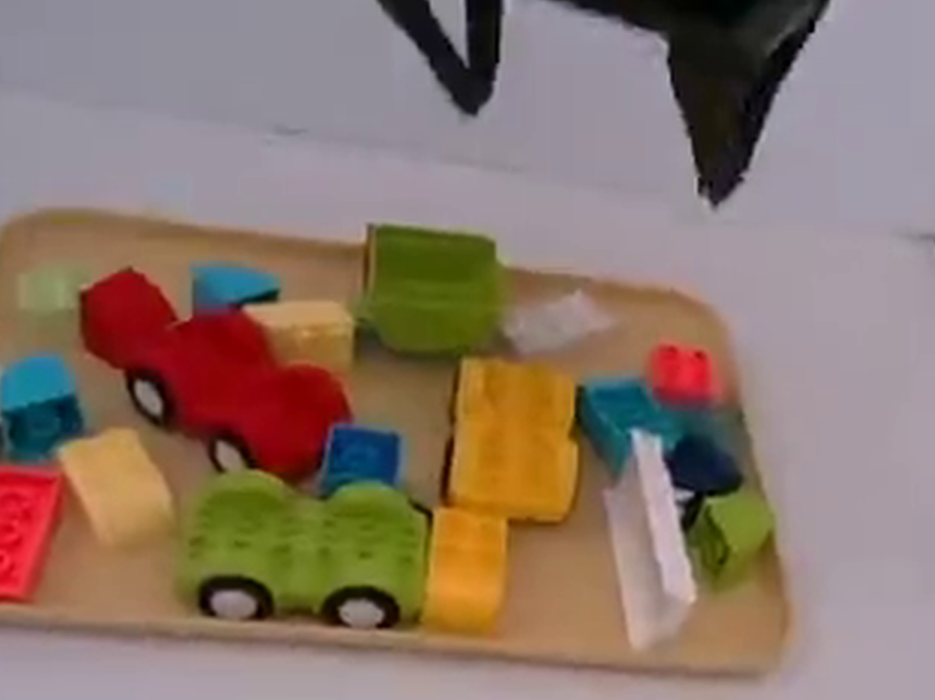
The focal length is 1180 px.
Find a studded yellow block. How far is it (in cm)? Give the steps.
Position in the image: (311, 331)
Edge pixels: (269, 336), (353, 336)
Apparent size = 353 - 269 = 84 px
True size: about 3.9 cm
Depth = focal length * true size / apparent size = 1180 * 3.9 / 84 = 54.8 cm
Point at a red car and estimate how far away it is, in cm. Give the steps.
Position in the image: (211, 380)
Edge pixels: (167, 428), (244, 314)
Apparent size = sqrt((244 - 167)^2 + (428 - 314)^2) = 138 px
True size: about 6.3 cm
Depth = focal length * true size / apparent size = 1180 * 6.3 / 138 = 53.9 cm
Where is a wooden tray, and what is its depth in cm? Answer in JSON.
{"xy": [566, 611], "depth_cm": 50.8}
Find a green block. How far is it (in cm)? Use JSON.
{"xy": [732, 530], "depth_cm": 52.5}
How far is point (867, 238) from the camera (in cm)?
80.9
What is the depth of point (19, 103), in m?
0.686
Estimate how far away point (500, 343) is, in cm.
62.4
